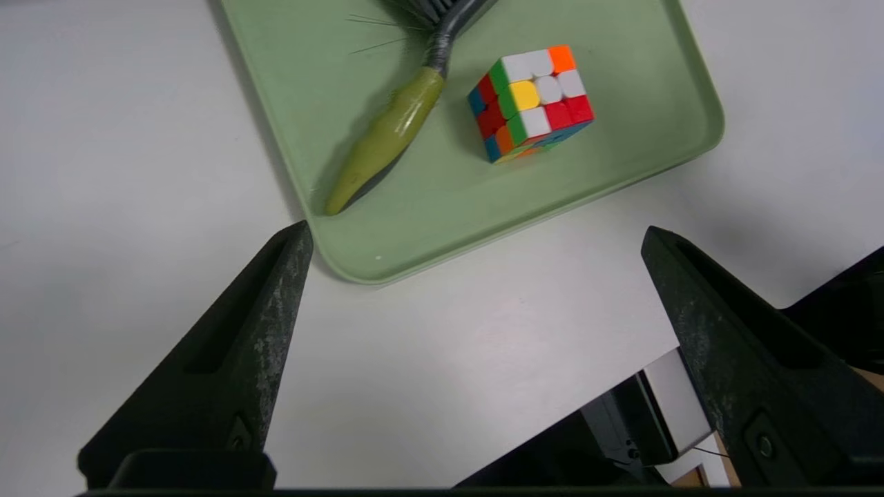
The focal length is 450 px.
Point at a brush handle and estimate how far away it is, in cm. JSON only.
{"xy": [394, 128], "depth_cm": 27.7}
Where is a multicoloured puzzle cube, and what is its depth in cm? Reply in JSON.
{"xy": [529, 101], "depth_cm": 27.9}
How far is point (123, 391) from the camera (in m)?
0.241
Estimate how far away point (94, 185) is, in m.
0.249
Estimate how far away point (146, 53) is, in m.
0.266
